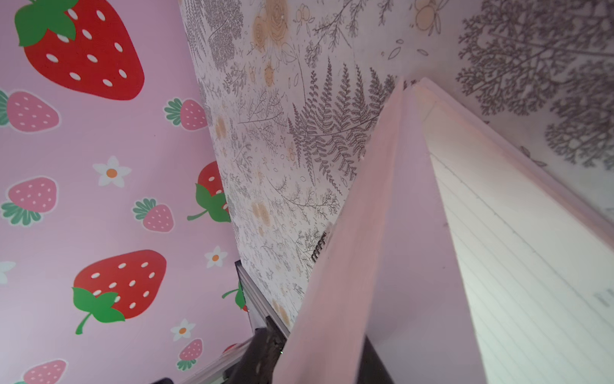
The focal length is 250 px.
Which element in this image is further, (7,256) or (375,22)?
(7,256)

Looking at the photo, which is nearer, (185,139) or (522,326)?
(522,326)

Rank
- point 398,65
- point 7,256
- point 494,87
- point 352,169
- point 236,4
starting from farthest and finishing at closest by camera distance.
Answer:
point 7,256, point 236,4, point 352,169, point 398,65, point 494,87

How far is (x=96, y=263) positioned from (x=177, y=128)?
33.5cm

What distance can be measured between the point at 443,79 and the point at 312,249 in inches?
8.71

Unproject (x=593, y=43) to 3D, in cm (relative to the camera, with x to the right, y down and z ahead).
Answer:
(9.7, -4.6, 8.6)

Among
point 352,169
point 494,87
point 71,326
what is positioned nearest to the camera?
point 494,87

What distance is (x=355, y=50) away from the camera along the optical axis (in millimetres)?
172

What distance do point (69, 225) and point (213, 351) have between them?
0.519 metres

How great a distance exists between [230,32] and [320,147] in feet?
0.689

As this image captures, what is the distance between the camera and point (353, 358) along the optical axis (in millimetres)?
66

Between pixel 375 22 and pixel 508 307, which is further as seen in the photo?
pixel 375 22

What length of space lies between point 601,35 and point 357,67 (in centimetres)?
11.3

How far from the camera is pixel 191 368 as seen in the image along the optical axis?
0.758m

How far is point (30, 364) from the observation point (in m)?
0.541

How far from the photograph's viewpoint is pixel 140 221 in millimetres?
596

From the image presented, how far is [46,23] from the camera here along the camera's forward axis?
45.0 cm

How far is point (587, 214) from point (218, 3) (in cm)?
40.3

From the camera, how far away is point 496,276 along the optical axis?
134 mm

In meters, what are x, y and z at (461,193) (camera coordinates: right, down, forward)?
(0.084, 0.001, 0.137)

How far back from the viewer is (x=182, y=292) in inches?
27.18

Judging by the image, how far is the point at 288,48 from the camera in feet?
0.766

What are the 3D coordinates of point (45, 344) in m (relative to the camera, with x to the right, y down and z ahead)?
(-0.568, 0.309, 0.547)
